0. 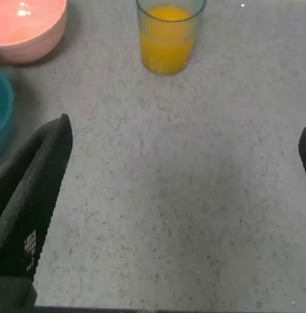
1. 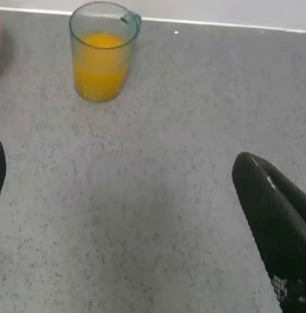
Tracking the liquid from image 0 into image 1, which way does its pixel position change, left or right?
left
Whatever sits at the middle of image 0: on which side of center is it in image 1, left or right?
left
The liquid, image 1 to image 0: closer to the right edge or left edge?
right edge
